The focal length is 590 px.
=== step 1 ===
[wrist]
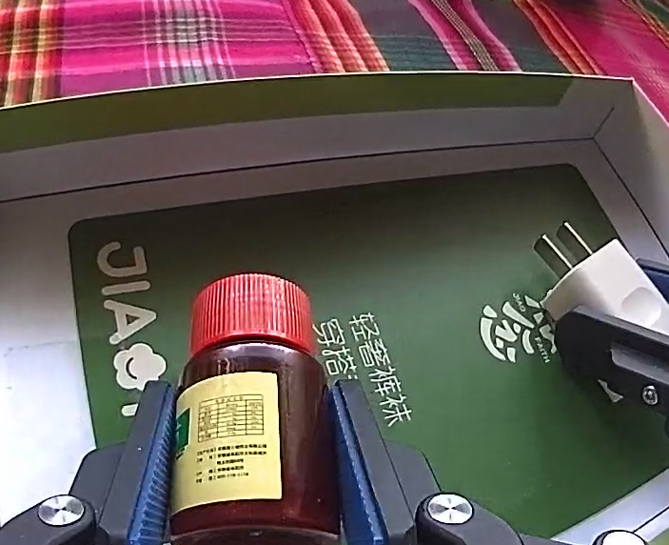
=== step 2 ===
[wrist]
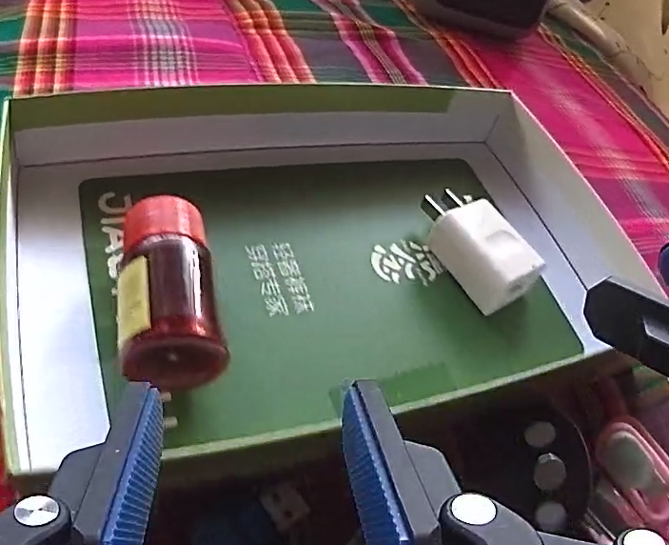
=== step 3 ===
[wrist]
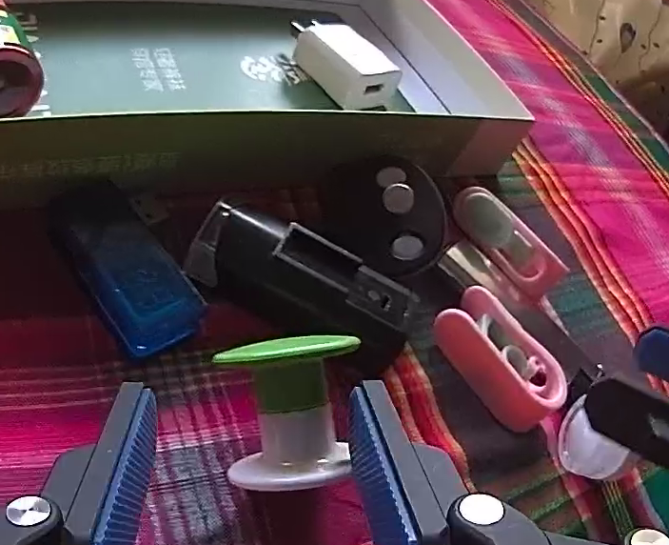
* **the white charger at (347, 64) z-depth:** 241 mm.
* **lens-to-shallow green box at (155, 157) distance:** 166 mm.
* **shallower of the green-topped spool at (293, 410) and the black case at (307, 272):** The green-topped spool.
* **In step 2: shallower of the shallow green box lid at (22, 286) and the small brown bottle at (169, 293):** The small brown bottle.
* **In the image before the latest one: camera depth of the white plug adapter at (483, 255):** 223 mm.
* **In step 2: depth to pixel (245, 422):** 173 mm.
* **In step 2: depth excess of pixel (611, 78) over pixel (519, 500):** 291 mm.
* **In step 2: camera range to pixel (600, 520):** 176 mm.
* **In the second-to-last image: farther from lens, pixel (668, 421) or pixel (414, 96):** Pixel (414, 96).
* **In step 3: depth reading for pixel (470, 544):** 77 mm.
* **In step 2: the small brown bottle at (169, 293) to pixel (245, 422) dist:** 51 mm.
